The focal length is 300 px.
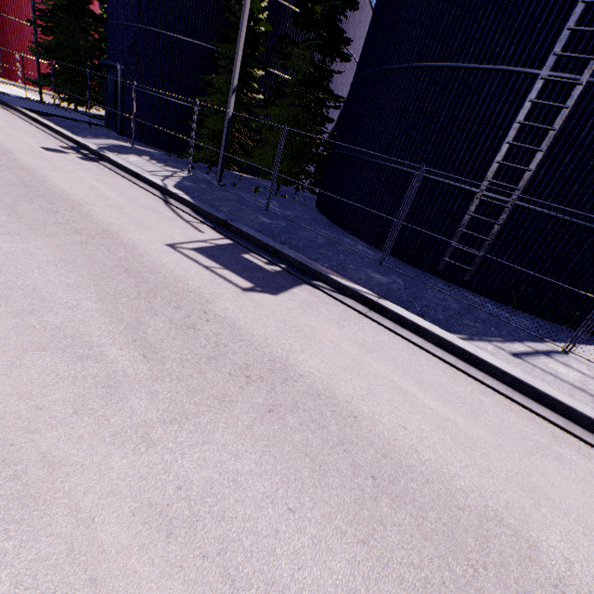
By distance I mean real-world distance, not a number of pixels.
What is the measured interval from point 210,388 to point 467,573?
294 cm

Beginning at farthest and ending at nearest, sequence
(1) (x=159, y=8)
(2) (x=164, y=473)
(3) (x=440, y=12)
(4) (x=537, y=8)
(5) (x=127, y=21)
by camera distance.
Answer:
(5) (x=127, y=21) → (1) (x=159, y=8) → (3) (x=440, y=12) → (4) (x=537, y=8) → (2) (x=164, y=473)

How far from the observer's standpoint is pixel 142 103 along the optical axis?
1861cm

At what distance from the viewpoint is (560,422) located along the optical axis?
4773mm

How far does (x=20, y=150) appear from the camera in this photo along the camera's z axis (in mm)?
10180

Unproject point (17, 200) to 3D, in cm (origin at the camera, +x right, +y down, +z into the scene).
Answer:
(-616, -212, 654)

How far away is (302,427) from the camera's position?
11.1 feet

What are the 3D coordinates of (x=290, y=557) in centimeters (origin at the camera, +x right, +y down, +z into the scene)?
(-5, 200, 228)

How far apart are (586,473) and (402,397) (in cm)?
256

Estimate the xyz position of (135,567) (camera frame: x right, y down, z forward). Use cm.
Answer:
(-108, 181, 199)

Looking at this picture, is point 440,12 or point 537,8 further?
point 440,12

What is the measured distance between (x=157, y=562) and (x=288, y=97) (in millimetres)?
17924

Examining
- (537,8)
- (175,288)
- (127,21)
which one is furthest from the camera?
(127,21)

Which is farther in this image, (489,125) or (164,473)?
(489,125)

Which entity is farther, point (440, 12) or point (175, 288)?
point (440, 12)

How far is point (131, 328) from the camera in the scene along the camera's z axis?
401 cm

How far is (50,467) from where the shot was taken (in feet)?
7.72

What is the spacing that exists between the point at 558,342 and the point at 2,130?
21016mm

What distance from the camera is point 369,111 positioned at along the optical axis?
1188 cm

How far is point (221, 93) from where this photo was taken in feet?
50.6

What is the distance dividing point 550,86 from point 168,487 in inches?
466

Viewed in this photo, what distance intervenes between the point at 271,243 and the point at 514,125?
7.45 m

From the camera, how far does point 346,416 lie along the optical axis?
12.2 feet
